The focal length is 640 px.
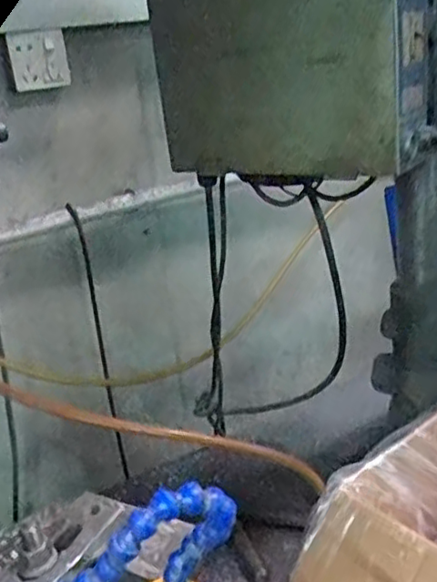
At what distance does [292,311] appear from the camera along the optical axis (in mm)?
1445

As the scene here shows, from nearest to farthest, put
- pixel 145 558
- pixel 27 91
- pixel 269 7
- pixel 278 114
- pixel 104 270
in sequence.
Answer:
1. pixel 145 558
2. pixel 269 7
3. pixel 278 114
4. pixel 27 91
5. pixel 104 270

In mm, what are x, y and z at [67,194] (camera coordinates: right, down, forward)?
(-264, -169, 1132)

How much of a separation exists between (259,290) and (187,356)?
0.23 metres

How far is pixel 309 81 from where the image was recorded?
67.2 cm

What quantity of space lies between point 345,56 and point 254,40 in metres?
0.12

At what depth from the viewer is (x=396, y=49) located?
63.0cm

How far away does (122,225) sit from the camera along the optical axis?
113.7cm

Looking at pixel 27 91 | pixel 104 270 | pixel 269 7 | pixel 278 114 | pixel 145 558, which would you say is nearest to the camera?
pixel 145 558

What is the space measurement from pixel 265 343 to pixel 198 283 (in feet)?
0.90

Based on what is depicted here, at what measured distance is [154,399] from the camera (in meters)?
1.27

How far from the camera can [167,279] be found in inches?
48.20

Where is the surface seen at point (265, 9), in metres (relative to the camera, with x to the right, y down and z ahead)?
(0.049, -0.295, 0.661)

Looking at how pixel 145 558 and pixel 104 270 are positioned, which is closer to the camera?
pixel 145 558

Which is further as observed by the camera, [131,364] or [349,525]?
[131,364]

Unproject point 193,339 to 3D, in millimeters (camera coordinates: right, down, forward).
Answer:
(-49, 95, 1275)

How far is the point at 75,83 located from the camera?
1.05m

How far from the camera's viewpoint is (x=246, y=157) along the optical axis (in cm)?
78.8

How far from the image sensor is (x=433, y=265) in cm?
90.6

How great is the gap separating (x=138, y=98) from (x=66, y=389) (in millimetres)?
531

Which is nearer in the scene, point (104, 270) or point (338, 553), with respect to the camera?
point (338, 553)

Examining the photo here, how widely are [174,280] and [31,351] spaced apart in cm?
28.7

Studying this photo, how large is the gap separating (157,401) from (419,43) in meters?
0.84
